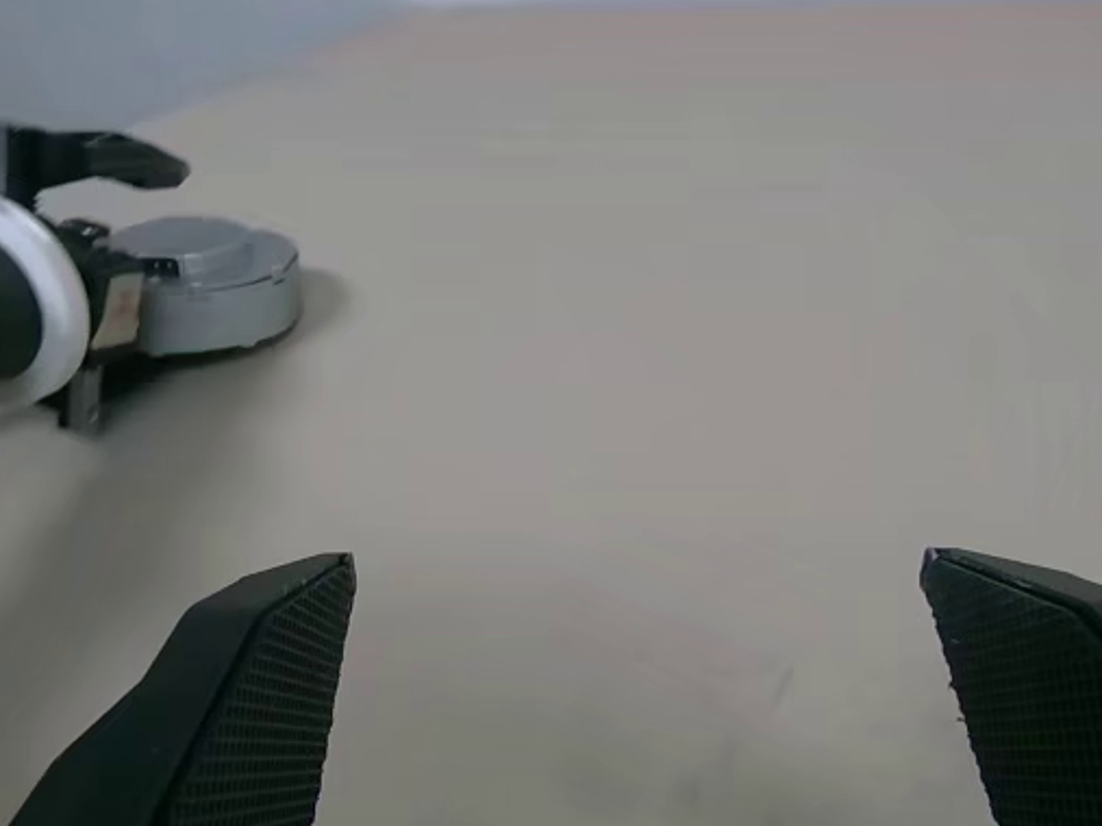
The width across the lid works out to 5.9cm.
